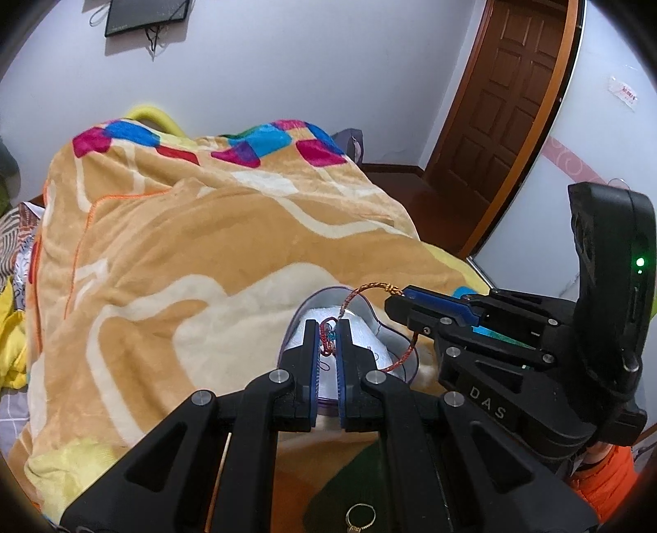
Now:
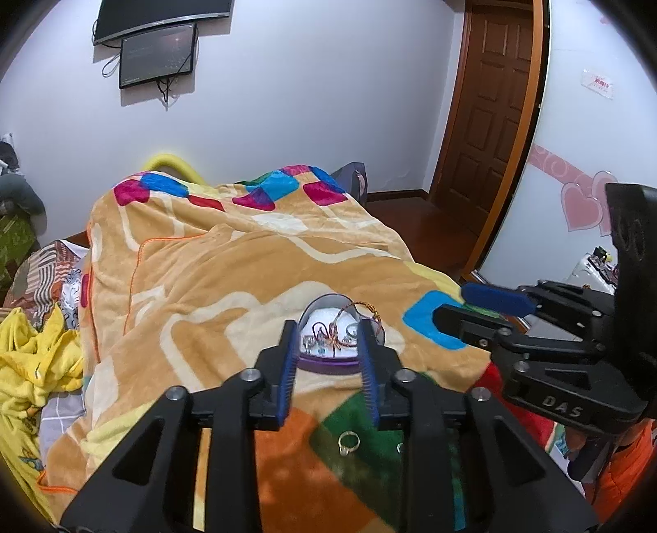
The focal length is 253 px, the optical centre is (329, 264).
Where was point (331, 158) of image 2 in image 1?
[326, 123]
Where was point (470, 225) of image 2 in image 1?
[465, 209]
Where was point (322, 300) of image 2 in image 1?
[322, 296]
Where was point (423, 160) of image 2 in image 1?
[422, 137]
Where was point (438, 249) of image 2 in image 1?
[431, 230]
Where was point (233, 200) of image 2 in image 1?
[212, 154]
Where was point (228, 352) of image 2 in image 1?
[175, 373]
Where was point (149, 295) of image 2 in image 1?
[92, 270]
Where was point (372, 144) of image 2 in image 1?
[371, 113]
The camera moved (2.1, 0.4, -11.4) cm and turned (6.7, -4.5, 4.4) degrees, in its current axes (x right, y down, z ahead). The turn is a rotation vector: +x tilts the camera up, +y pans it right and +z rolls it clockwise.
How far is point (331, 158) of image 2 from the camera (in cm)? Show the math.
Same point in image 1: (326, 123)
Lens distortion: too large to triangulate
Estimated depth ~ 159.0 cm
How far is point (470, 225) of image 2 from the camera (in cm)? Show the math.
Same point in image 1: (465, 209)
Lens distortion: too large to triangulate
Estimated depth ~ 179.4 cm
